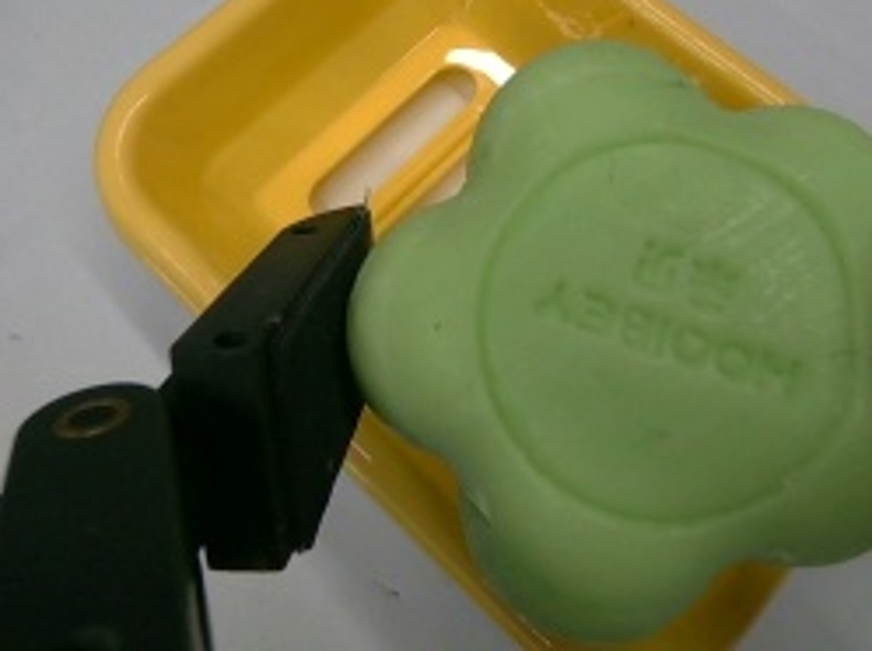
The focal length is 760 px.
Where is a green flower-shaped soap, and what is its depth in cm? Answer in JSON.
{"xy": [621, 309], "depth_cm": 7.1}
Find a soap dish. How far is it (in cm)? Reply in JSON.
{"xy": [369, 43], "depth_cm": 15.6}
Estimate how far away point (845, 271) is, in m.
0.072
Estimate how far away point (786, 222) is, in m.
0.072
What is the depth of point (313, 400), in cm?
7.4
